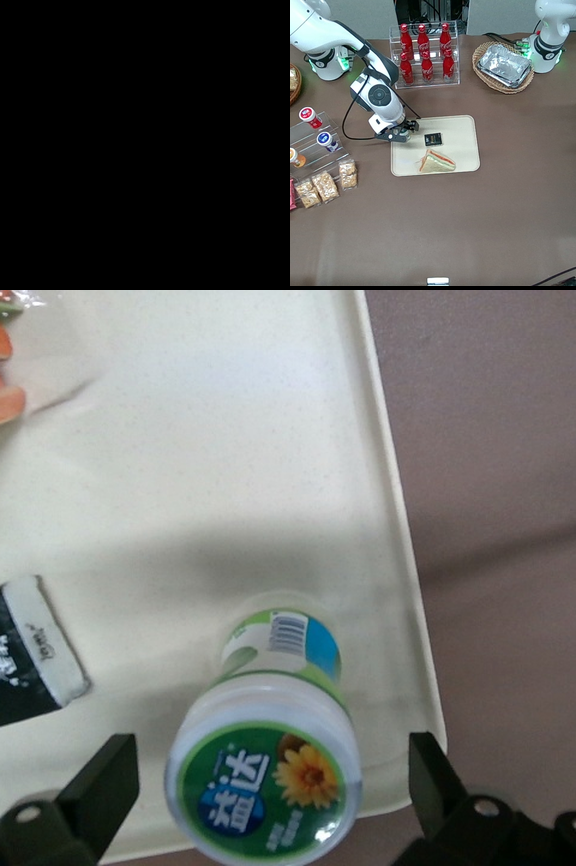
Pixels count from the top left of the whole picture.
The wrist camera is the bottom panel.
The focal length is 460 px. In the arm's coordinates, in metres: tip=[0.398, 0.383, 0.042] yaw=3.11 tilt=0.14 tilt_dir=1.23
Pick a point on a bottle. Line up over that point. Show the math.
Bottle: at (265, 758)
Spot straight below the gripper: (277, 737)
Error right in the picture ≈ 0.002 m
Error up in the picture ≈ 0.015 m (measured parallel to the ground, though from here the point appears below the landing spot)
Picture right, in the arm's axes = (cos(yaw), sin(yaw)) = (cos(3.11), sin(3.11)) = (-1.000, 0.032)
Picture up, in the arm's axes = (-sin(yaw), cos(yaw)) = (-0.032, -1.000)
Move = error right · picture right + error up · picture up = 0.002 · (-1.000, 0.032) + 0.015 · (-0.032, -1.000) = (-0.002, -0.015) m
Goal = tip + move = (0.398, 0.383) + (-0.002, -0.015) = (0.396, 0.368) m
Distance to move = √((-0.002)² + (-0.015)²) = 0.015 m
Lined up before moving (within 0.02 m)? 0.015 < 0.02, so yes
